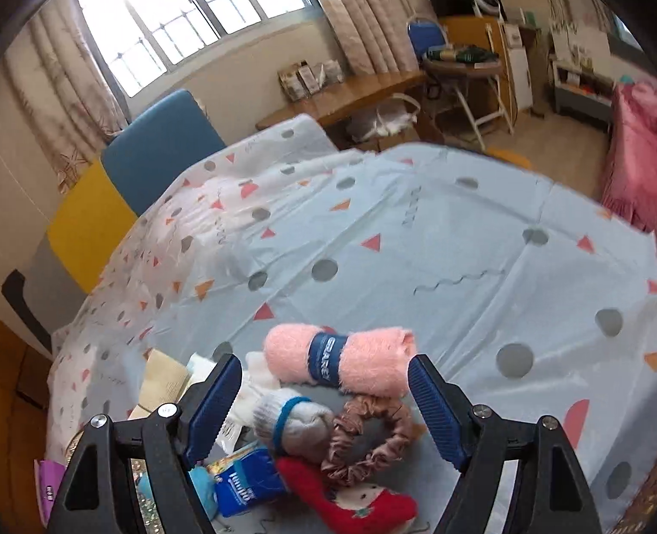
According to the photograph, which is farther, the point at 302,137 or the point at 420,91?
the point at 420,91

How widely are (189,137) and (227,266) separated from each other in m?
0.633

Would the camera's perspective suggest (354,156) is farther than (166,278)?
Yes

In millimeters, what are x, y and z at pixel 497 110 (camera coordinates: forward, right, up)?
(1190, 1067, 1012)

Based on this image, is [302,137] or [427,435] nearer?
[427,435]

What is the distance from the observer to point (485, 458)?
0.145 ft

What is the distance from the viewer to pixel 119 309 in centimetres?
52.0

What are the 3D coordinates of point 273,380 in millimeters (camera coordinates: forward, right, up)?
(217, -50, -102)

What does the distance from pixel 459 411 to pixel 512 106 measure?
1924mm

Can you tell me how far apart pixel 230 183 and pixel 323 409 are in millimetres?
501

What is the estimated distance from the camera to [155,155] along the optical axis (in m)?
0.661

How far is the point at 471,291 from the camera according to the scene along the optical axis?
0.673ft

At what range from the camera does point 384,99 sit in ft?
2.228

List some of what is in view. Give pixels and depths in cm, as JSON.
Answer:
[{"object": "pink yarn skein", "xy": [373, 366], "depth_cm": 16.3}, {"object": "blue tissue pack", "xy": [245, 486], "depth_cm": 14.1}, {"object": "grey sock roll", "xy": [294, 422], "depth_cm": 15.0}, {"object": "red sock", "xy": [351, 499], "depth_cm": 11.6}, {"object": "brown scrunchie", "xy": [373, 435], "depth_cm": 16.4}]

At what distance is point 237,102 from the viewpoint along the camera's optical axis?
942 mm

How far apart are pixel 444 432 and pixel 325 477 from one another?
4.30 inches

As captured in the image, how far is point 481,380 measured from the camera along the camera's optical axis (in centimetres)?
15.5

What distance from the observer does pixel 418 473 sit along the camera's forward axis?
13.1cm
